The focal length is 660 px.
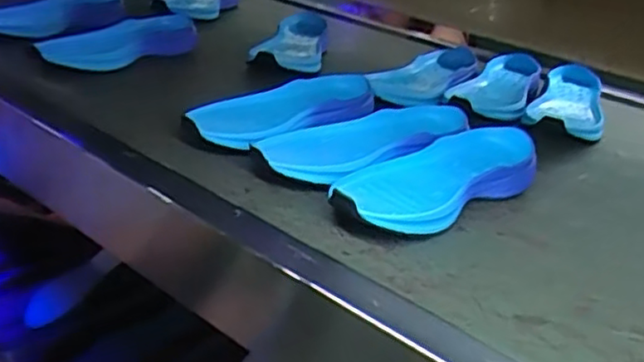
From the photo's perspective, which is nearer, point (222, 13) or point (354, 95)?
point (354, 95)

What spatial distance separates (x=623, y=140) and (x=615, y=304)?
1.377 ft

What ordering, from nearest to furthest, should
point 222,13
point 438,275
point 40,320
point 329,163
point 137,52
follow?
point 438,275 → point 329,163 → point 137,52 → point 40,320 → point 222,13

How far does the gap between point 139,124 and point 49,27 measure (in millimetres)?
365

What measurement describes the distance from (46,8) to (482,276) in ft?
2.729

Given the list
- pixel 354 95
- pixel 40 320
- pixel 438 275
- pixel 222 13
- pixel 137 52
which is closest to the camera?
pixel 438 275

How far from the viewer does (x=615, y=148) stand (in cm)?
83.8

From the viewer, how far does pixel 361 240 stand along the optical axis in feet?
1.798

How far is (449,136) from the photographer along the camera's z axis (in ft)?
2.275

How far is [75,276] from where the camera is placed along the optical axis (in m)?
1.193

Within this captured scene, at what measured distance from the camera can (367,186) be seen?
1.994 ft

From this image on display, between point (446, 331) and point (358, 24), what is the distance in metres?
0.888

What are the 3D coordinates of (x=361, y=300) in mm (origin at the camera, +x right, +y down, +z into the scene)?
(28, 85, 467)

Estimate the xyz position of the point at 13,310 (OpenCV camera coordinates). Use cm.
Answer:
(-53.7, 22.5, 115.3)

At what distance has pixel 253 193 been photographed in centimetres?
61.4

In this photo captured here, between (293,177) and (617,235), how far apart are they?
12.07 inches

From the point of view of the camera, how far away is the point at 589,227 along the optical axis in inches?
24.54

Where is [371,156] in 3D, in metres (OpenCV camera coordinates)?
(0.049, -0.024, 0.652)

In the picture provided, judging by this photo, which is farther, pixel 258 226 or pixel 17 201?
pixel 17 201

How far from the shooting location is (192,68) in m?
0.947

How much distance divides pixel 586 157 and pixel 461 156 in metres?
0.224

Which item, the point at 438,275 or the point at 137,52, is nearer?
the point at 438,275

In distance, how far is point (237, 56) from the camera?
996 millimetres
